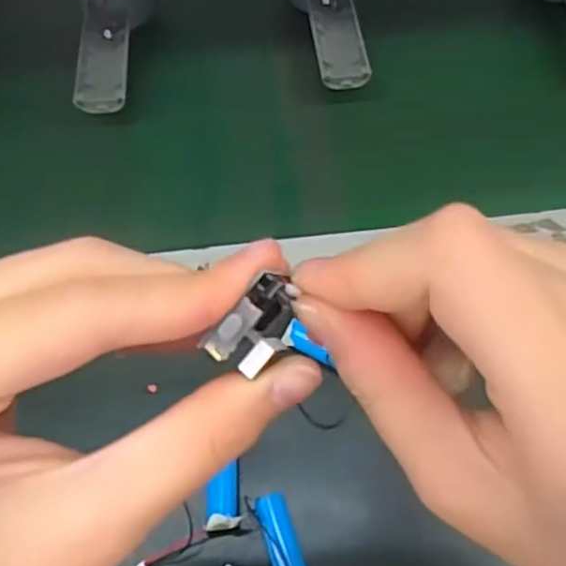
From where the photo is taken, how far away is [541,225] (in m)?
0.416

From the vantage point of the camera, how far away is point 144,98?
485mm

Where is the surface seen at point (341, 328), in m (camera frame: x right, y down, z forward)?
(0.013, 0.010, 0.147)

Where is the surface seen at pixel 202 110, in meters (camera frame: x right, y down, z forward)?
(-0.056, -0.121, 0.471)

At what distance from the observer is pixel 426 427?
14.9 centimetres

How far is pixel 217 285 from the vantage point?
13.9 centimetres

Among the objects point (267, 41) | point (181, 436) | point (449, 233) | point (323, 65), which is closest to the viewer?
point (449, 233)

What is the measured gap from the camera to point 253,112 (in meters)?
0.465

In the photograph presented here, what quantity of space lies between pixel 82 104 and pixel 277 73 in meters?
0.137

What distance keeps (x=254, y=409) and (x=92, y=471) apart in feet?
0.118

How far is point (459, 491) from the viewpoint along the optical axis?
0.497 feet

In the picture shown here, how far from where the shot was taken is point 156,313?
0.433ft

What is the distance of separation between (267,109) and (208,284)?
13.69 inches

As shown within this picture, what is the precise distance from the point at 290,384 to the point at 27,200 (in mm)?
362

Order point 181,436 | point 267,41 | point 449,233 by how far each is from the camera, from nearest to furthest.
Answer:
point 449,233, point 181,436, point 267,41

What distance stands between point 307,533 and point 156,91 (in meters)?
0.319

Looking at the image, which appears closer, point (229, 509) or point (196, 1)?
point (229, 509)

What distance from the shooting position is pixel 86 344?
12.9 cm

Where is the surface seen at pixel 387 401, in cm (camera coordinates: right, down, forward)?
(2.3, 2.6, 15.0)

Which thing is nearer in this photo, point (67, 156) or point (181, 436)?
point (181, 436)

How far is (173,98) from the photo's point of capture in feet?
1.571

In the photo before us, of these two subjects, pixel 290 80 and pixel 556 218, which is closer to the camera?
pixel 556 218

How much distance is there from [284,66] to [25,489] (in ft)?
1.313
